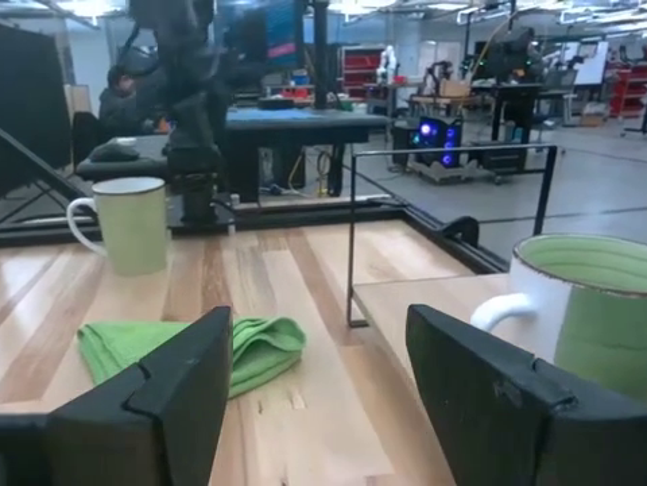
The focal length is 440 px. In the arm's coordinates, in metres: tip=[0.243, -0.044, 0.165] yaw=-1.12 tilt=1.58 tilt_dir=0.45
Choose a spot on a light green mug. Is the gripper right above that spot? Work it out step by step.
Light green mug: at (607, 301)
Where the gripper would land: below the picture
Gap right in the picture ~ 0.146 m
Gap up in the picture ~ 0.086 m
Picture right, in the arm's axes = (cos(yaw), sin(yaw)) = (cos(-1.12), sin(-1.12)) = (0.436, -0.900)
Picture up, in the arm's axes = (-sin(yaw), cos(yaw)) = (0.900, 0.436)
Move = gap right * picture right + gap up * picture up = 0.146 * (0.436, -0.900) + 0.086 * (0.900, 0.436) = (0.141, -0.094) m
Target = tip + move = (0.243, -0.044) + (0.141, -0.094) = (0.384, -0.138) m
Distance to move = sqrt(0.141**2 + (-0.094)**2) = 0.169 m
Lined up (within 0.02 m)? 0.169 >= 0.02, so no
